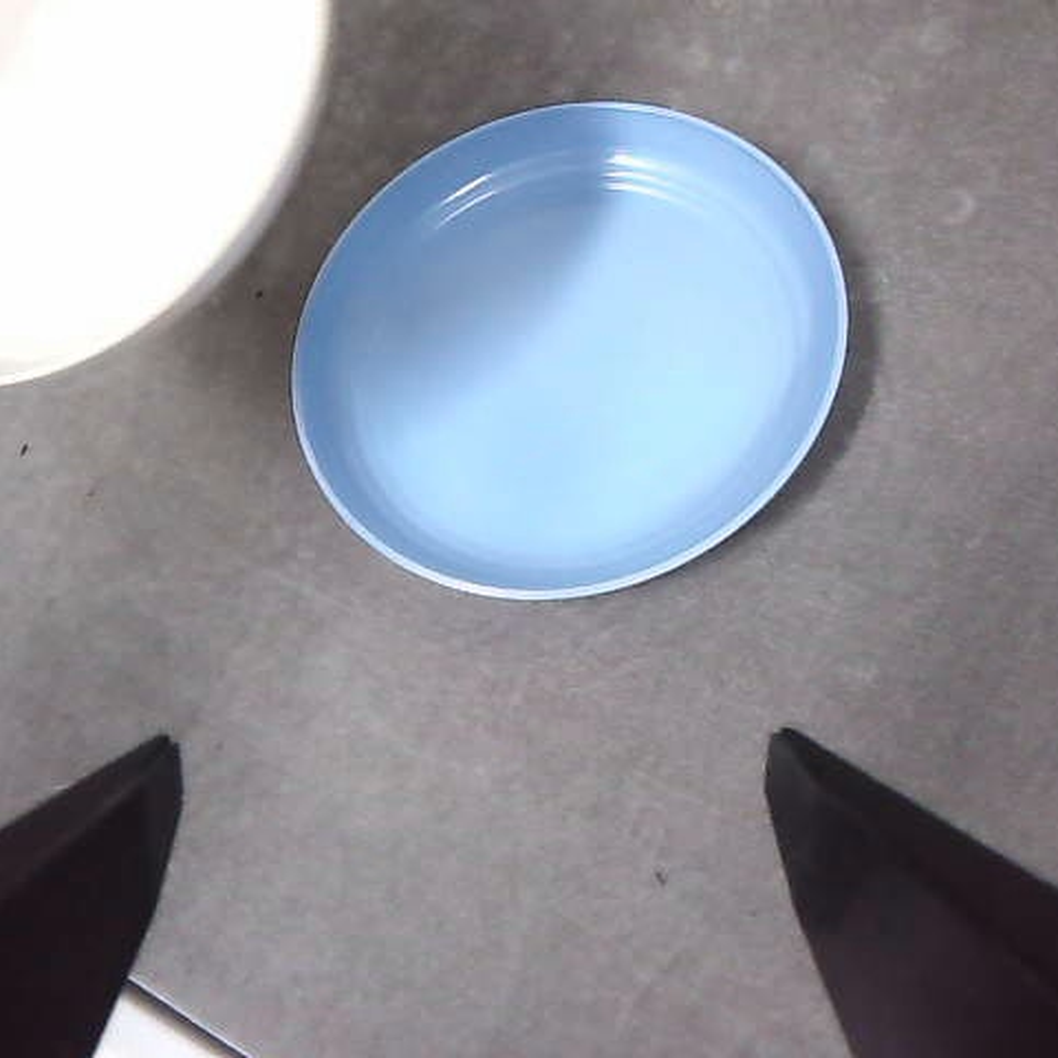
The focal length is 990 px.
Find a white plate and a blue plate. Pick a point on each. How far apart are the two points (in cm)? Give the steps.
White plate: pixel (38, 166), depth: about 35.2 cm
Blue plate: pixel (571, 342), depth: about 37.5 cm
Gap across the image: about 19.9 cm
Depth gap = 37.5 - 35.2 = 2.3 cm
Straight-line distance = sqrt(gap across the image^2 + depth gap^2) = sqrt(19.9^2 + 2.3^2) = 20.0 cm
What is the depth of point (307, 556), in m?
0.379
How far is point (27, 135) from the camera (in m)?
0.355
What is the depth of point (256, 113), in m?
0.321
